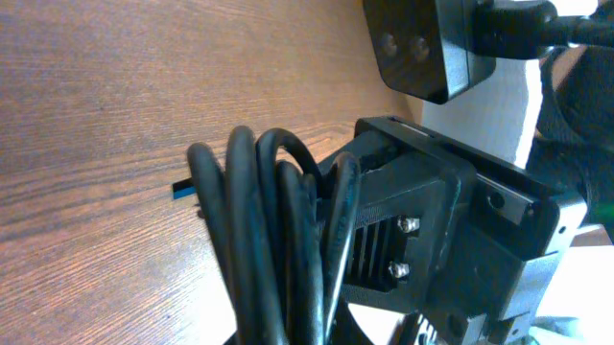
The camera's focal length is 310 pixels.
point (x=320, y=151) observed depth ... 43.2 cm
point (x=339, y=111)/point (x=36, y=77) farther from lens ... Point (x=339, y=111)
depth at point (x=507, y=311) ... 10.6 cm
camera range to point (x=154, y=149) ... 24.5 cm
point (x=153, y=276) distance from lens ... 21.9 cm
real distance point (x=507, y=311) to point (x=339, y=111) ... 43.0 cm
